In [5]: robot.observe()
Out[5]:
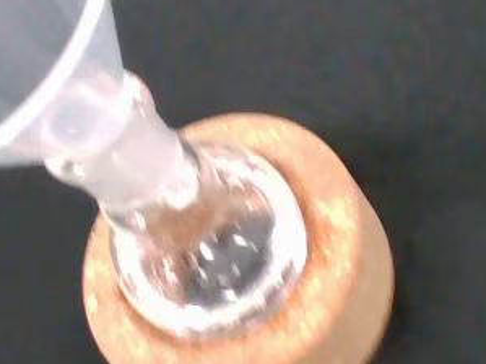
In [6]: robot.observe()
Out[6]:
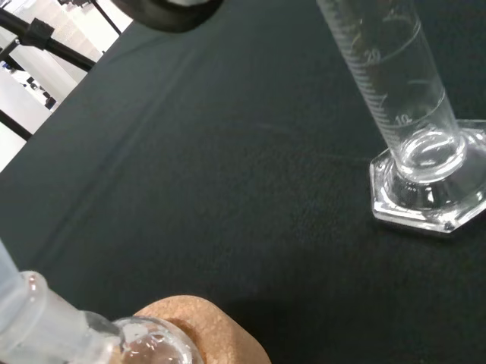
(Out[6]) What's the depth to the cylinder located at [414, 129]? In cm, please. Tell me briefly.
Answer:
17.8 centimeters or so.
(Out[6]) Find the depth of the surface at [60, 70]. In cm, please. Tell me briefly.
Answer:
264.5 centimeters, roughly.
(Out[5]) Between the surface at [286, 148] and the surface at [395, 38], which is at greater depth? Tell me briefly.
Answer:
The surface at [395, 38] is deeper.
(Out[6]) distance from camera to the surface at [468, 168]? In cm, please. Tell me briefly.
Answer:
I'd say 18.2 centimeters.
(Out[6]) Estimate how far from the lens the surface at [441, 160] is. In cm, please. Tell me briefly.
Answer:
Depth: 18.4 centimeters.
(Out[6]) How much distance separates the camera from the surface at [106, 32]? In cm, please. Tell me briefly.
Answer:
I'd say 300.6 centimeters.
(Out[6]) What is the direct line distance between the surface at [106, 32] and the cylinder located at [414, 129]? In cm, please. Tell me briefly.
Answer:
Just about 313.2 centimeters.
